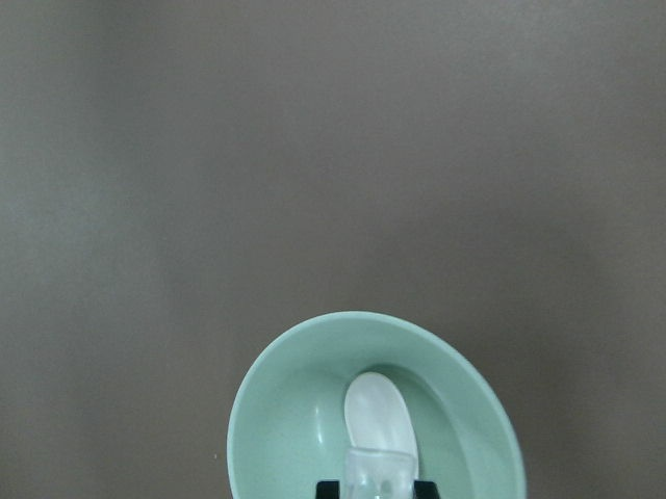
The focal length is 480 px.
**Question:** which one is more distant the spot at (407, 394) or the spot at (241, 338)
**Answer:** The spot at (241, 338).

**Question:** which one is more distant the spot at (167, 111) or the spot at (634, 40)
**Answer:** The spot at (167, 111).

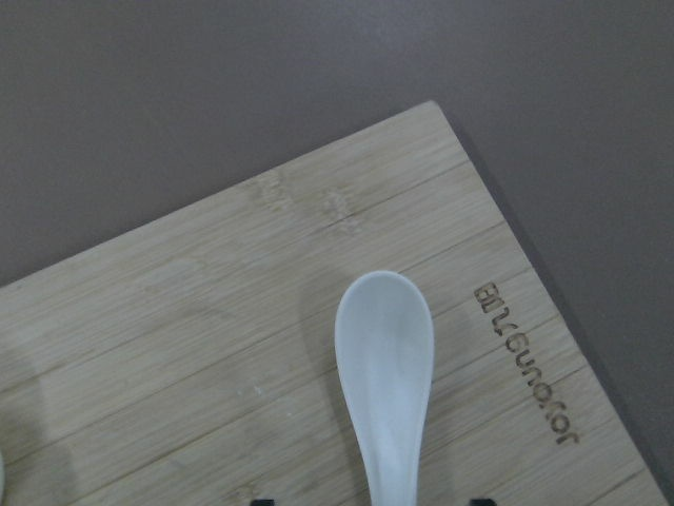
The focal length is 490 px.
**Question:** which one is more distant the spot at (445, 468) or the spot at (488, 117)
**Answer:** The spot at (488, 117).

